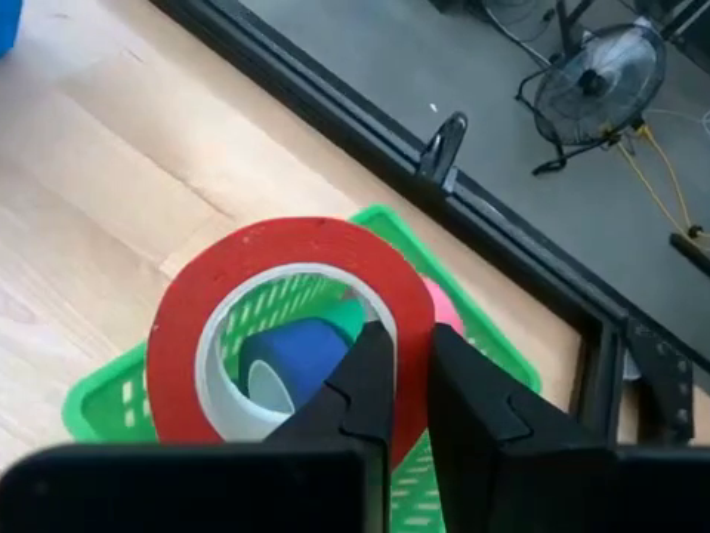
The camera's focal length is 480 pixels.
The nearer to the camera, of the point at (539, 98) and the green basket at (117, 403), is the green basket at (117, 403).
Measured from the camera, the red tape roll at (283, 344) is sixteen centimetres away.
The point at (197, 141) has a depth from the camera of twenty-seven centimetres.
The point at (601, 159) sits two hundred twenty-nine centimetres from the camera.
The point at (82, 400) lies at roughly fourteen centimetres from the camera.
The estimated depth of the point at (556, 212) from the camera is one hundred eighty-nine centimetres.
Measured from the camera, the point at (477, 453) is seven centimetres away.
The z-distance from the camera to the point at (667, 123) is two hundred ninety centimetres.
